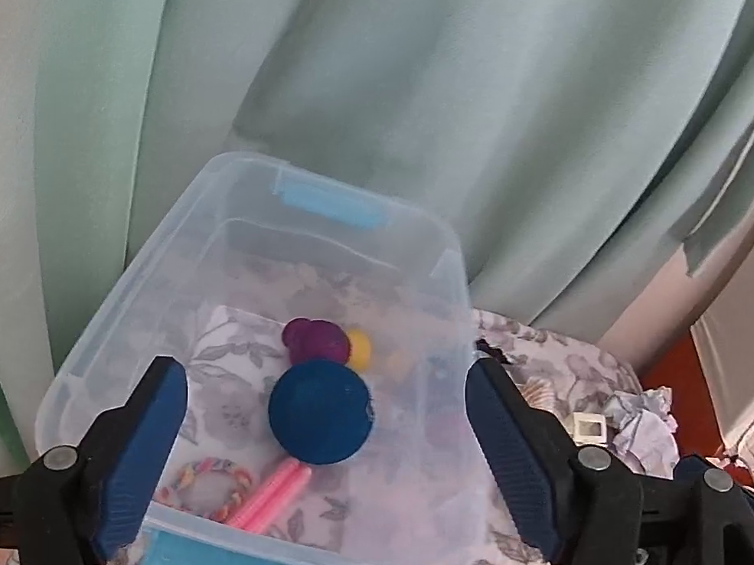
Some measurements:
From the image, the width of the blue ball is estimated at 3 inches.
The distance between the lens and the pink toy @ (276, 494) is 12 inches.
